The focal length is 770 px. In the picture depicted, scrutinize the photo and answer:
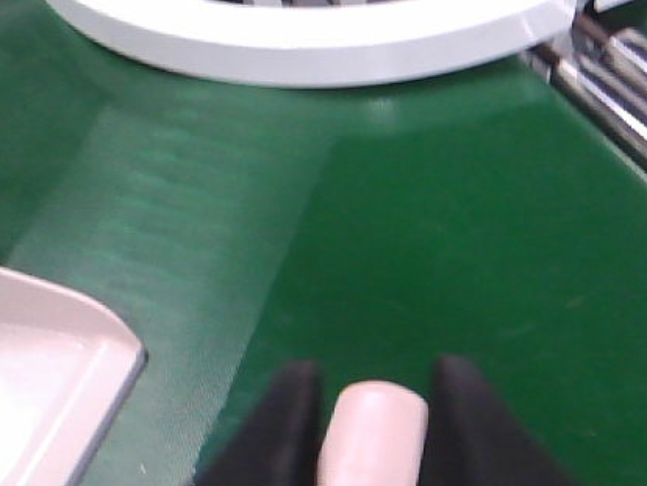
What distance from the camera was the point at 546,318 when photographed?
1.251 feet

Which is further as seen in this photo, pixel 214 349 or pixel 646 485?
pixel 214 349

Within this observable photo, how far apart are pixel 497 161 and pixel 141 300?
0.714ft

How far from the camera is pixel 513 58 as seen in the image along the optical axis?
1.690 feet

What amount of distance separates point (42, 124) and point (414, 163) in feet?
0.817

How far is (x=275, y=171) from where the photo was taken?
47.0cm

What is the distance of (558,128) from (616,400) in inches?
7.33

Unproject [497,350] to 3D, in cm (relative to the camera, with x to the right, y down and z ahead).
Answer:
(8.5, 5.3, 37.4)

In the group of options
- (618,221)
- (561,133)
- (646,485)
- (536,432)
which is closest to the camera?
(646,485)

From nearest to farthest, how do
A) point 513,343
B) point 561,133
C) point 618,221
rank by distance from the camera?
point 513,343 → point 618,221 → point 561,133

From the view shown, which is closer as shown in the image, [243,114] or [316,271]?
[316,271]

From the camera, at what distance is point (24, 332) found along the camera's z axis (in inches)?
15.93

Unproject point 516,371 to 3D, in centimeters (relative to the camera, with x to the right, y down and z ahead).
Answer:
(9.2, 6.1, 36.5)

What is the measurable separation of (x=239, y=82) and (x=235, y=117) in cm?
3.2

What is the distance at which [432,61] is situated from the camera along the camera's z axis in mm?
496

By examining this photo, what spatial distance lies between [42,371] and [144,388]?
2.06 inches

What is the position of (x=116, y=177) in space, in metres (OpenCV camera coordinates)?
(-0.126, -0.040, 0.483)

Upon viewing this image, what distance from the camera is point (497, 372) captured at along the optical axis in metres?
0.366

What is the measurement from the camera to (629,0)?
551 mm

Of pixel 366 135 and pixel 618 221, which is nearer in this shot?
pixel 618 221

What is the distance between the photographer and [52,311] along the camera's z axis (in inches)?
15.47

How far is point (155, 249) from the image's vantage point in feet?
1.450

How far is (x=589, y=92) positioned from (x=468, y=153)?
0.330ft
